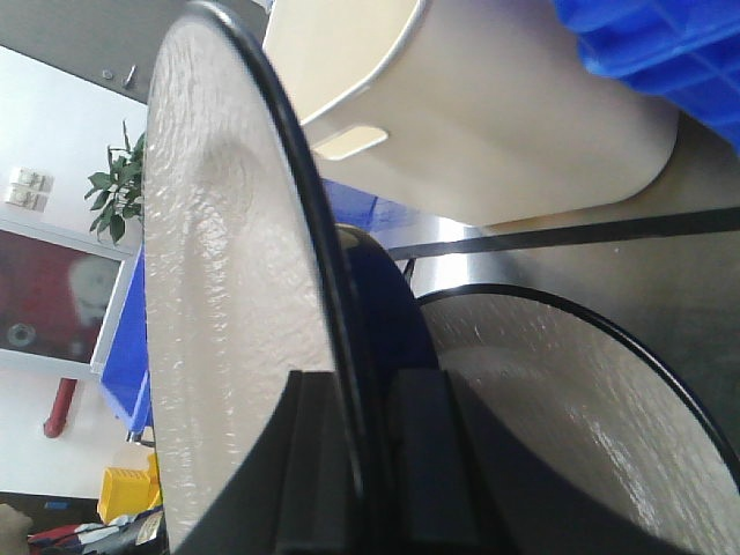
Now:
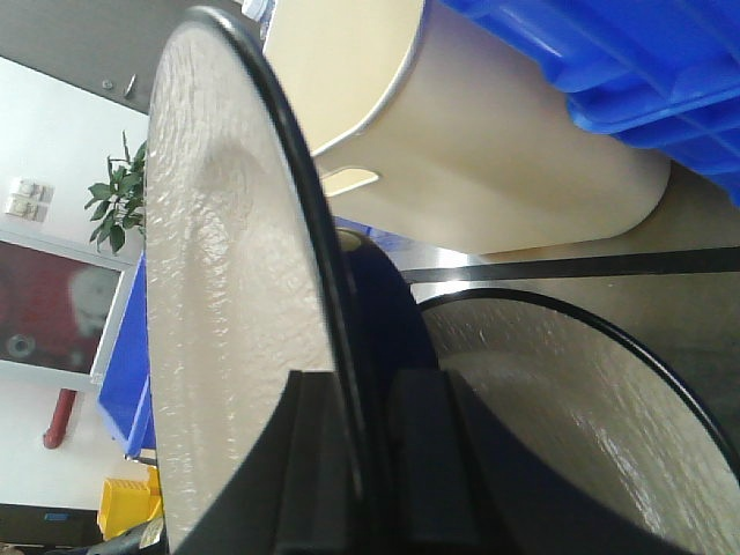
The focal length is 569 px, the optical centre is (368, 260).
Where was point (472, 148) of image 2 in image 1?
[481, 103]
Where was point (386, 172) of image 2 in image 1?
[395, 130]
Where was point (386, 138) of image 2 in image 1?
[396, 91]
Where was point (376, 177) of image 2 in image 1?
[384, 136]
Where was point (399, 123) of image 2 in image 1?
[409, 74]
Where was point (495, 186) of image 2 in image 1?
[503, 146]
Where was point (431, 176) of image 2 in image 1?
[440, 134]
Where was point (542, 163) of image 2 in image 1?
[551, 120]
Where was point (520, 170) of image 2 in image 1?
[529, 128]
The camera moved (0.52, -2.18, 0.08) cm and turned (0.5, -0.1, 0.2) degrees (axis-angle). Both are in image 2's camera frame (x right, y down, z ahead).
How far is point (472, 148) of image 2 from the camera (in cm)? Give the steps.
Match in image 1: (481, 103)
Lens distortion: small
Corrected for the turn = (481, 103) rotated by (-0.5, 0.1, -0.2) degrees = (481, 108)
Disparity in y = 108 - 148 = -40 px
Pixels from centre = 108 - 260 = -152 px
Depth = (focal length * move down - pixels from centre * move ahead) / disparity = (569 * (-2.18) - (-152) * 0.08) / (-40) = (-1240.42 - (-12.16)) / (-40) = -1228.26 / (-40) = 30.7 cm
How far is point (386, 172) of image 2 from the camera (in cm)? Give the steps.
Match in image 1: (395, 130)
Lens distortion: small
Corrected for the turn = (395, 130) rotated by (-0.5, 0.1, -0.2) degrees = (395, 135)
Disparity in y = 135 - 172 = -37 px
Pixels from centre = 135 - 260 = -125 px
Depth = (focal length * move down - pixels from centre * move ahead) / disparity = (569 * (-2.18) - (-125) * 0.08) / (-37) = (-1240.42 - (-10)) / (-37) = -1230.42 / (-37) = 33.3 cm
